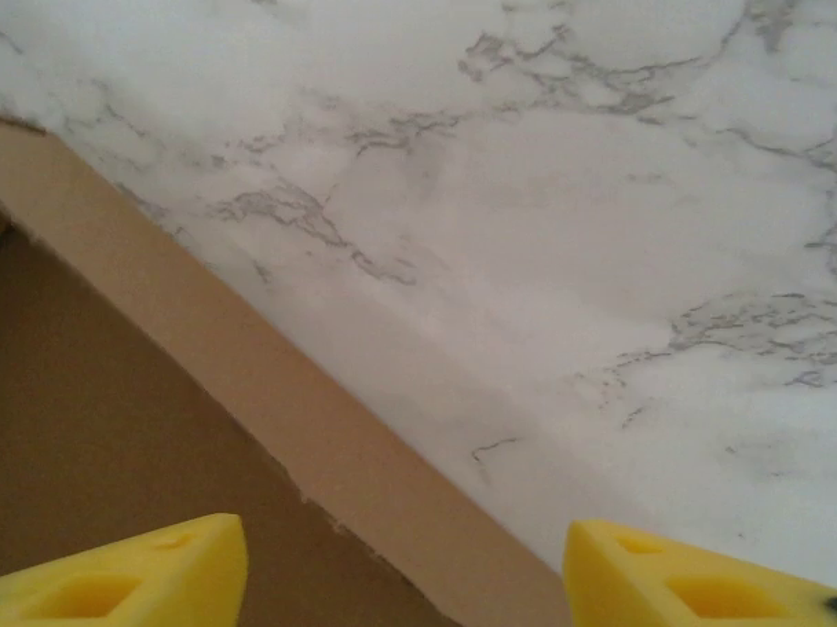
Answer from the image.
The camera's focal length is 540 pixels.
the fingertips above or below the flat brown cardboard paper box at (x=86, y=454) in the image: below
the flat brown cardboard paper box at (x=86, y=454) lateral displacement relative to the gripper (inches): left by 4.1
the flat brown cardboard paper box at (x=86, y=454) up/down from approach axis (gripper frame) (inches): down by 1.5
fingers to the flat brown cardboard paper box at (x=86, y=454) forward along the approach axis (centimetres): 7.3
